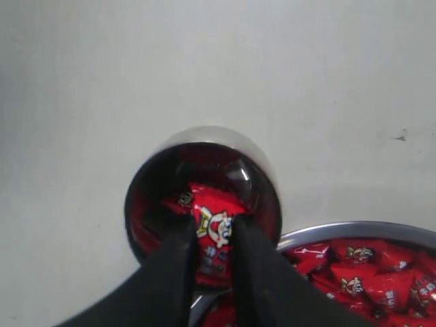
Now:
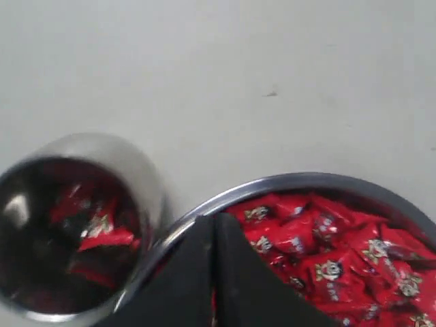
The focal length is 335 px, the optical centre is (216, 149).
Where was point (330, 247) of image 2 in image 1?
[422, 313]
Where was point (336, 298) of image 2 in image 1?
out of view
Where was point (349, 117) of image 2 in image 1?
out of view
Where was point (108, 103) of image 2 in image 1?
[244, 104]
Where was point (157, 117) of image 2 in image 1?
[283, 130]
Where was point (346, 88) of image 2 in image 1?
out of view
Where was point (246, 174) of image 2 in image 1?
[352, 210]
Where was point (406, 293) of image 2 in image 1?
out of view
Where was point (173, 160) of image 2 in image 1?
[285, 174]
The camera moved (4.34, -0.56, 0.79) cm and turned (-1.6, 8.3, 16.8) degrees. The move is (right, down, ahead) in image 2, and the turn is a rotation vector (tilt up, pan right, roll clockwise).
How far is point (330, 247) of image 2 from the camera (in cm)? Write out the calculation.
In image 1: (422, 313)
Lens distortion: small
With the camera's turn undone = (422, 313) rotated by (1.6, -8.3, -16.8) degrees = (392, 236)
Parallax in x = 392 - 330 = 62 px
Pixels from centre = 392 - 216 = 176 px
Depth = (focal length * move right - pixels from centre * move ahead) / parallax = (335 * 4.34 - 176 * 0.79) / 62 = (1453.9 - 139.04) / 62 = 1314.86 / 62 = 21.2 cm
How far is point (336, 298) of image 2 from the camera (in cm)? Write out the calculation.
In image 1: out of view, so can't triangulate
Depth by eye ~ 20.4 cm
